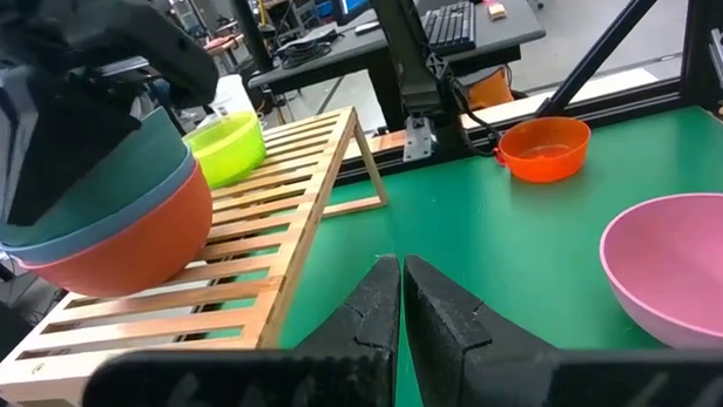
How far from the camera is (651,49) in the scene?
2.169 m

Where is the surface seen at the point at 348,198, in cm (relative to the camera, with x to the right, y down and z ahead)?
(-2.3, -0.8, 66.6)

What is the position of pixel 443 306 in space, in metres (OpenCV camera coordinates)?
(0.016, 0.020, 0.073)

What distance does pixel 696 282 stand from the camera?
1.079 ft

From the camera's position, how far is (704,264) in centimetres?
33.2

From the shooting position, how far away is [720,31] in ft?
1.602

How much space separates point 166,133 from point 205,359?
291 mm

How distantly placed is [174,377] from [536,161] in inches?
21.35

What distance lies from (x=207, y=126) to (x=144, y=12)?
0.350 m

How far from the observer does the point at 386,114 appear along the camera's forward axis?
106.2 cm

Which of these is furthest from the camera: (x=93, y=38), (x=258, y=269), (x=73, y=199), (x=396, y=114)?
(x=396, y=114)

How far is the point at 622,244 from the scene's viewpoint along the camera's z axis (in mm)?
335

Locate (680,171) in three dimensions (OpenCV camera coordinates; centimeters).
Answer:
(38.8, -3.9, 45.3)

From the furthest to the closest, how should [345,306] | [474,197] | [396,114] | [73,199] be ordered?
[396,114], [474,197], [73,199], [345,306]

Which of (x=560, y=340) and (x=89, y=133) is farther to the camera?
(x=560, y=340)

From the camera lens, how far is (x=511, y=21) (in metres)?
0.981

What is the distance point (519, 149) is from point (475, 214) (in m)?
0.148

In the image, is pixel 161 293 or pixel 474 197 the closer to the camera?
pixel 161 293

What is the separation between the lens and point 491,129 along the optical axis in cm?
64.2

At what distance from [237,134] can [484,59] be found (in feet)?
2.328

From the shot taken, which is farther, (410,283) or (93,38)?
(93,38)

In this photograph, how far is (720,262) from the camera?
326mm

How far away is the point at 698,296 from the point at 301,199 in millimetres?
361
